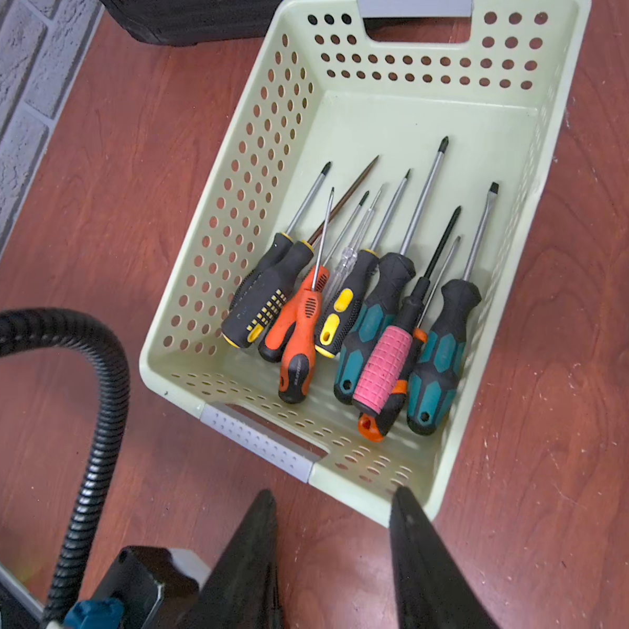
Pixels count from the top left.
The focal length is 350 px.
Question: Which horizontal and vertical shift centers the end effector on the pale green perforated bin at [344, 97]? [millimetres]
Answer: right 0, then up 108

Question: Is the pink handle located at the right of the gripper, in this picture? Yes or no?
Answer: Yes.

Question: Report the distance the pale green perforated bin lies ahead of the fingertips along the gripper's heading. [millimetres]
Answer: 319

